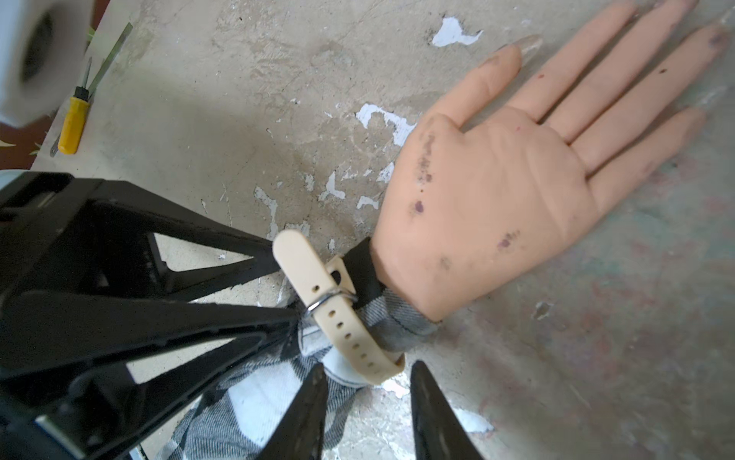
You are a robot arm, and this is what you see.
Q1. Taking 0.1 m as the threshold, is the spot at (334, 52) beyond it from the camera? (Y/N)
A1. Y

